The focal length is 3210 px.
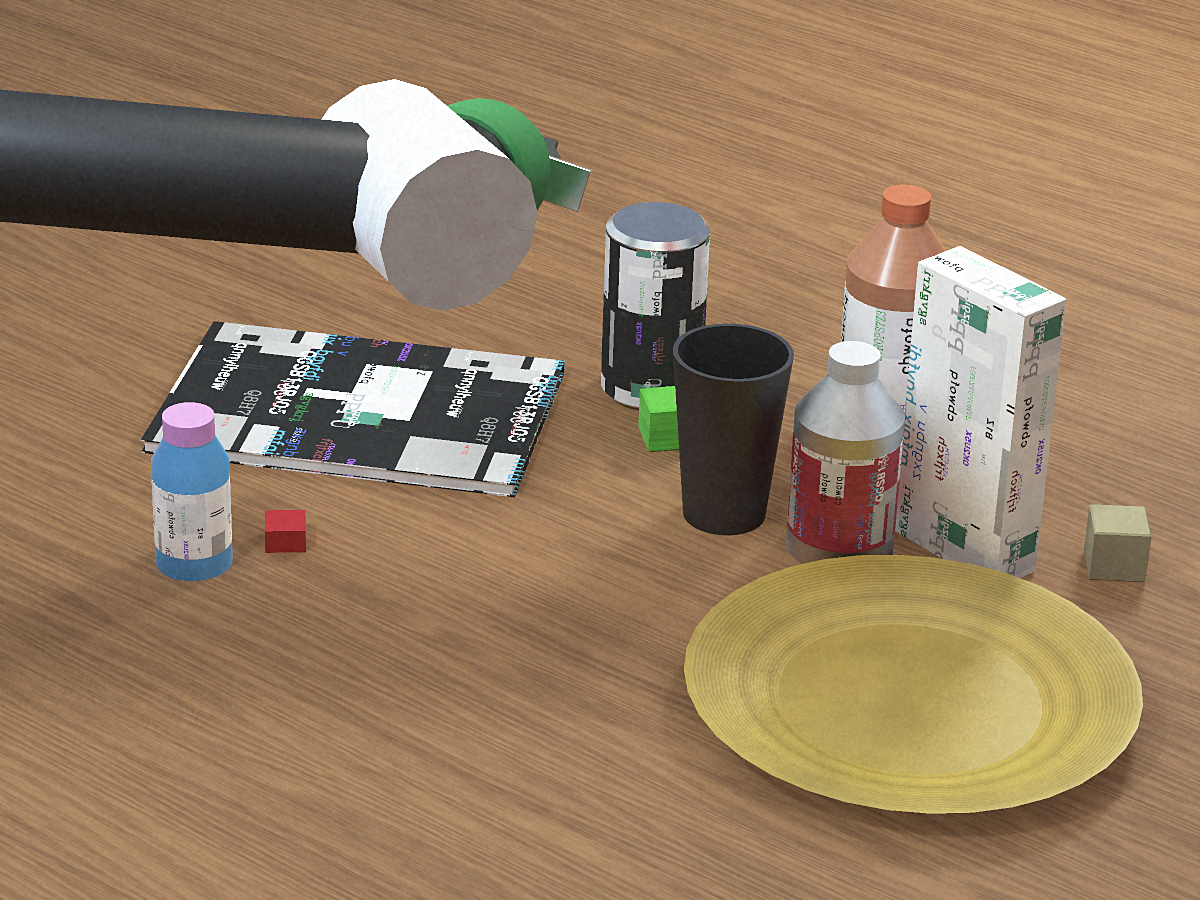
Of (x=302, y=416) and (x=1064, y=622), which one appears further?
(x=302, y=416)

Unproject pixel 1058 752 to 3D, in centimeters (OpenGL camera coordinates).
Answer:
(24.8, -16.4, -173.6)

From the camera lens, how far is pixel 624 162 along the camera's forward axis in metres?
2.395

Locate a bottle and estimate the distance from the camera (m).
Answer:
(845, 461), 1.868 m

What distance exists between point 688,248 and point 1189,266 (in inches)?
17.57

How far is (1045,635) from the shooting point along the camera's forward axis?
1.835 m

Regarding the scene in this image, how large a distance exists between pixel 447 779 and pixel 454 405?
0.391m

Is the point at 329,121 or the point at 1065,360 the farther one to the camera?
the point at 1065,360

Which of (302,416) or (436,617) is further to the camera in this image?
(302,416)

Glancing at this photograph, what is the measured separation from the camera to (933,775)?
5.660 ft

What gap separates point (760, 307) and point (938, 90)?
40.8 cm

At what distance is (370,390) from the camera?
2.063 m

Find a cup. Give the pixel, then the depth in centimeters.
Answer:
[729,422], 189.2 centimeters

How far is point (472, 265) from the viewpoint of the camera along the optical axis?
58.50 inches

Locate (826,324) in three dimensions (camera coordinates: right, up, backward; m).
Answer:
(0.154, 0.085, -2.181)

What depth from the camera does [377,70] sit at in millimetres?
2529

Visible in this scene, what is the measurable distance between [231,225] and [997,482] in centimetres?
56.9

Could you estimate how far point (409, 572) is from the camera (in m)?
1.894

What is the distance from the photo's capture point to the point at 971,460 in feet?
6.153
